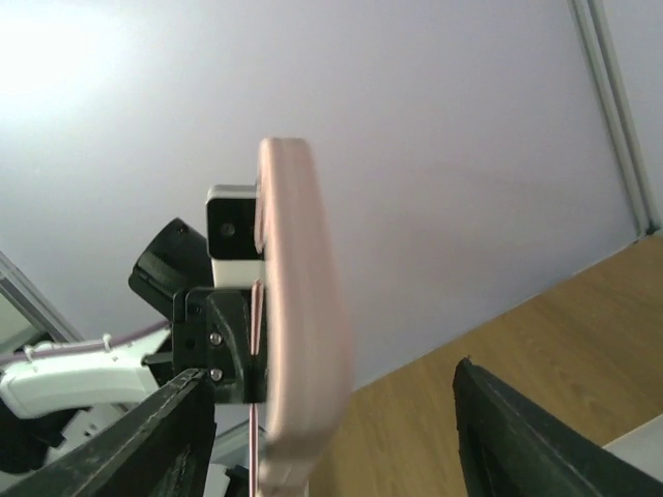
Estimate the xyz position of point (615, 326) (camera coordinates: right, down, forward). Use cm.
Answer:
(40.7, 11.0, 57.8)

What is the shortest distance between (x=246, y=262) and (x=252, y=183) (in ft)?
1.43

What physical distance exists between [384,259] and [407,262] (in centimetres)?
4.3

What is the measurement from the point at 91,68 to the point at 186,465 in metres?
0.69

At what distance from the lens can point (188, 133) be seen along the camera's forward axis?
0.63 metres

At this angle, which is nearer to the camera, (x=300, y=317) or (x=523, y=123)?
(x=300, y=317)

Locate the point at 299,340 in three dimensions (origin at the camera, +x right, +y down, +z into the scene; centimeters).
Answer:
(-0.5, 1.4, 6.4)

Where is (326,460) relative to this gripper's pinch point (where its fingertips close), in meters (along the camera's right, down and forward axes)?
(-0.011, 0.303, 0.549)

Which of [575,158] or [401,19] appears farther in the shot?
[575,158]

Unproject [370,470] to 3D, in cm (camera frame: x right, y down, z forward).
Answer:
(5.4, 32.1, 58.6)

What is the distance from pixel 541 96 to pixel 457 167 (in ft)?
0.56

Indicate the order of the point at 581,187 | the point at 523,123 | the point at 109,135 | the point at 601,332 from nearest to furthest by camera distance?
the point at 601,332 < the point at 109,135 < the point at 523,123 < the point at 581,187

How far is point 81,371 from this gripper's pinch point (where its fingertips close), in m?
0.38

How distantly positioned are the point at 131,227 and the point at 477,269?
0.61m

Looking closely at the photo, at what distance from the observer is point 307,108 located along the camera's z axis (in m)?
0.63

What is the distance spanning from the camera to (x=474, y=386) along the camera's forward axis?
0.08 metres

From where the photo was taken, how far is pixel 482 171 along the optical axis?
2.266 ft

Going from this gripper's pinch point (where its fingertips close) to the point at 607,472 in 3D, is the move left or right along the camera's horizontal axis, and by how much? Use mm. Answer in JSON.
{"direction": "right", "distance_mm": 34}

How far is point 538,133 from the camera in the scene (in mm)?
675

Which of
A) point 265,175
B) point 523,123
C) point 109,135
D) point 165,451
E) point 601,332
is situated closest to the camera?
point 165,451

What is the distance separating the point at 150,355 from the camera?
0.36m

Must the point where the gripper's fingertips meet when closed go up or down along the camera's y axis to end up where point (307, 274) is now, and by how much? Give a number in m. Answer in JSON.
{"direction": "up", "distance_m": 0.029}

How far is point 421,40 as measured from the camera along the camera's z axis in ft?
2.01

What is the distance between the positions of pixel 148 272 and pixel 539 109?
64.9 cm

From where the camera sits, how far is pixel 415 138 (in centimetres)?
66.3

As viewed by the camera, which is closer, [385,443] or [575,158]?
[385,443]

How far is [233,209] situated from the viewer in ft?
0.77
